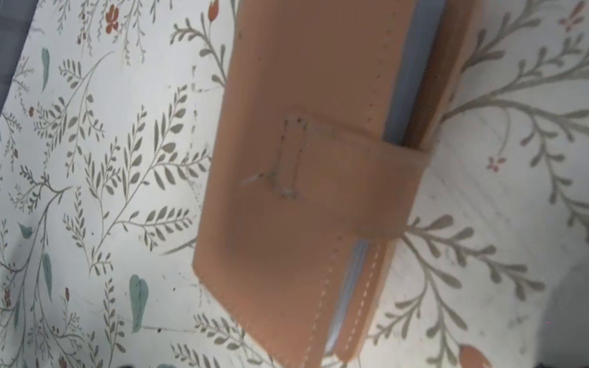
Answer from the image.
please estimate depth for the spot at pixel column 148, row 108

20.7 centimeters.

What's the camera's distance to the strap at column 343, row 181?

8.9 centimeters.

How far does the spot at pixel column 414, row 269 lie from the point of view of this shot?

11.9 centimeters.

If I'm looking through this camera, how far away is the spot at pixel column 488, row 283?

10.4 centimeters.

which is nearer, the spot at pixel column 71, row 206 or the spot at pixel column 576, row 323

The spot at pixel column 576, row 323.

what is distance of the spot at pixel column 569, row 249 to the camera

9.1 centimeters.

please estimate depth for the spot at pixel column 330, row 332

10.4 centimeters.

How far are the strap at column 343, row 181 and the spot at pixel column 148, row 108 from each other?

14.8 centimeters.

